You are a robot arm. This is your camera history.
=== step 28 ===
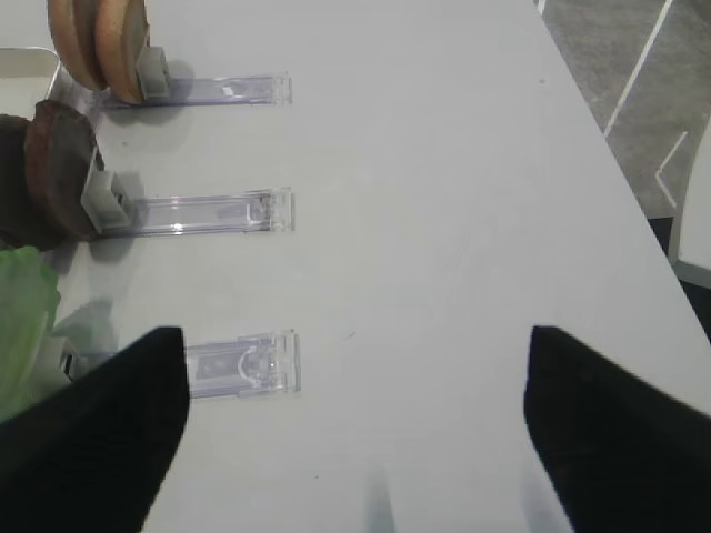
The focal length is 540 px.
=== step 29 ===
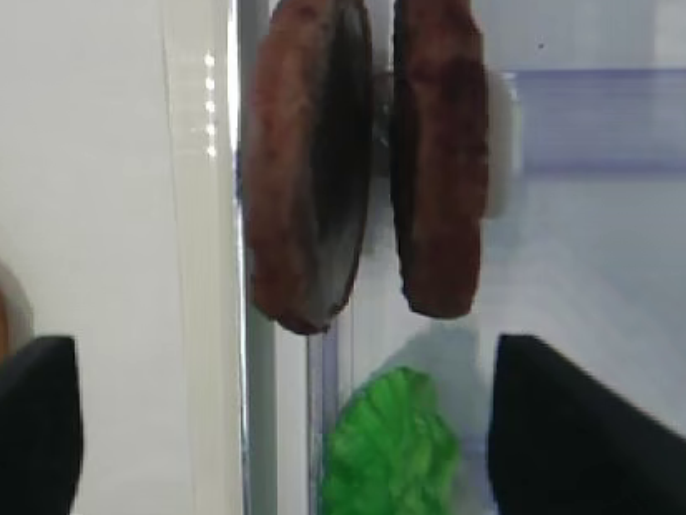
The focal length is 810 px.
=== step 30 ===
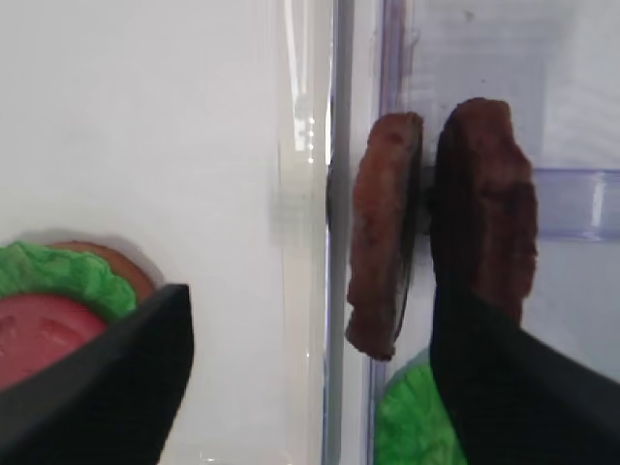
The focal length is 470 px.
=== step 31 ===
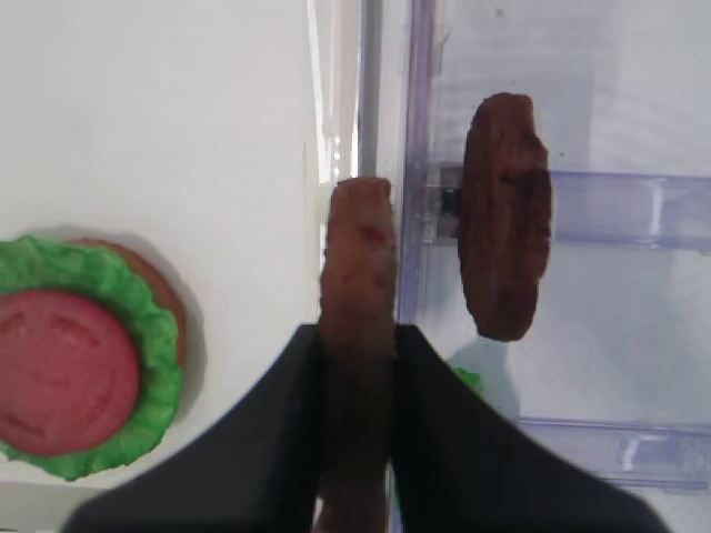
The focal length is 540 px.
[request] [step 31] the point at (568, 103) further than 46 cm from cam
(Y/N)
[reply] N
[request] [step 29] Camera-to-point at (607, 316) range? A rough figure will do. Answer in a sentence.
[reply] The estimated depth of the point at (607, 316) from the camera is 28 cm.
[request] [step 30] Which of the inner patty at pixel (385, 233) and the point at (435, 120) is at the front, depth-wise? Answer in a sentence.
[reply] Measured from the camera, the closer of the inner patty at pixel (385, 233) and the point at (435, 120) is the inner patty at pixel (385, 233).
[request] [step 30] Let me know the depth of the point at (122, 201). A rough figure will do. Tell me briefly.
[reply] The point at (122, 201) sits 24 cm from the camera.
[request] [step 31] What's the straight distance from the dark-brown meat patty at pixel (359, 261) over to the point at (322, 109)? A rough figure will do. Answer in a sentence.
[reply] The distance separating the dark-brown meat patty at pixel (359, 261) and the point at (322, 109) is roughly 16 cm.
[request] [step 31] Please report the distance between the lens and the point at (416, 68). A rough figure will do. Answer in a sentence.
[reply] The distance between the camera and the point at (416, 68) comes out to 24 cm.
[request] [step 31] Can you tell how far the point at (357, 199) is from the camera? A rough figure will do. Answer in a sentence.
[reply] The image puts the point at (357, 199) at a depth of 11 cm.
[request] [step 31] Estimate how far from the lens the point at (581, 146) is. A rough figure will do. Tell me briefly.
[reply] The depth of the point at (581, 146) is 25 cm.
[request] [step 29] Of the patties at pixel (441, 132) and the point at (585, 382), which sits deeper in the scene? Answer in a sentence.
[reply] Of the pair the patties at pixel (441, 132) and the point at (585, 382), the one farther out is the patties at pixel (441, 132).
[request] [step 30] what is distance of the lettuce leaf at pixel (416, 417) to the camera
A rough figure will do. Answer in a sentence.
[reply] From the lens, the lettuce leaf at pixel (416, 417) is about 23 cm away.
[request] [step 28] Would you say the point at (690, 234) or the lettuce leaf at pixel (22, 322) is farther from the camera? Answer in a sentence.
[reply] Of the point at (690, 234) and the lettuce leaf at pixel (22, 322), the more distant from the viewpoint is the point at (690, 234).
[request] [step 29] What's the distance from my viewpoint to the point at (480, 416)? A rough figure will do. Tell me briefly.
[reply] The point at (480, 416) sits 29 cm from the camera.
